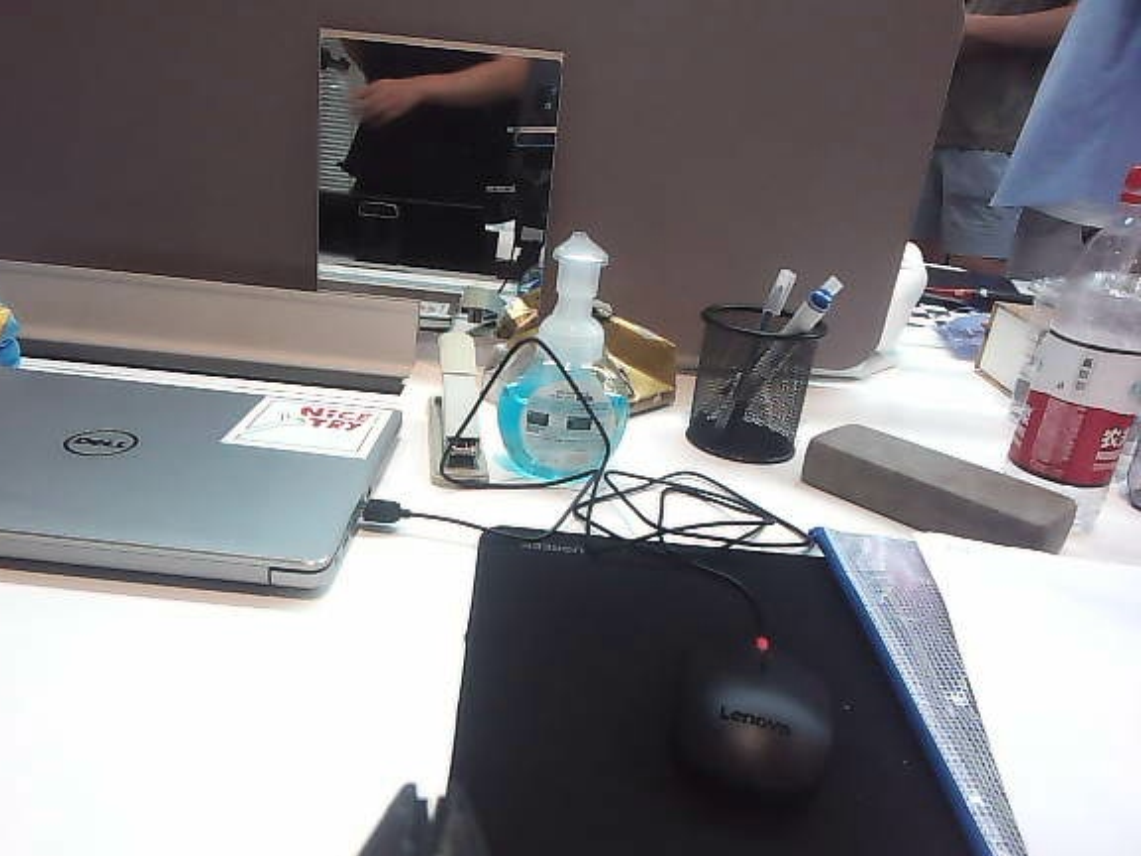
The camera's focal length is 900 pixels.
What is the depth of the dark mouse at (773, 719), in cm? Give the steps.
Real span ≈ 5.8 cm
Endpoints: (678, 713), (830, 723)
Span in pixels = √((830 - 678)² + (723 - 713)²) = 152 px
Distance = focal length · real span / span in pixels = 900 · 5.8 / 152 = 34.3 cm
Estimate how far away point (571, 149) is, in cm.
77.1
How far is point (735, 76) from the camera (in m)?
0.746
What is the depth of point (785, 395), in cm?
67.0
